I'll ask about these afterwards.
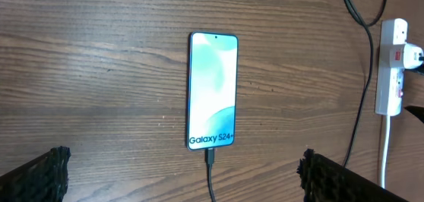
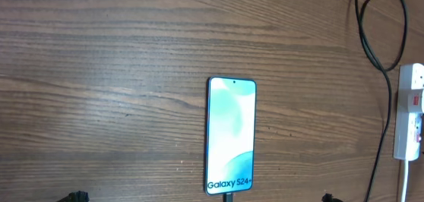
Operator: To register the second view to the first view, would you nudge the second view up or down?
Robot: up
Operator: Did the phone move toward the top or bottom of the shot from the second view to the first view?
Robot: top
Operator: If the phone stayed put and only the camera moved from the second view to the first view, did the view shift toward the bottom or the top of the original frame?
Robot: the bottom
